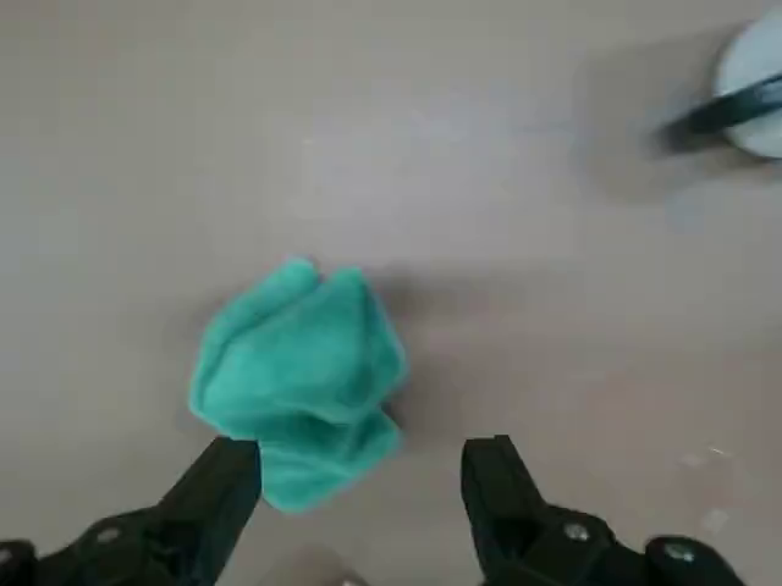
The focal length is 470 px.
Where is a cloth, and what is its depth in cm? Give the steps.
Position in the image: (302, 360)
Endpoints: (243, 294), (368, 470)
Apparent size = √((368 − 243)² + (470 − 294)²) = 216 px
Real size ≈ 13.4 cm
Depth = focal length × real size ÷ apparent size = 470 × 13.4 ÷ 216 = 29.2 cm
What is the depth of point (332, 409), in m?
0.27
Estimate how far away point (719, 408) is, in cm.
31.9
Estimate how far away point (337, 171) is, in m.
0.29
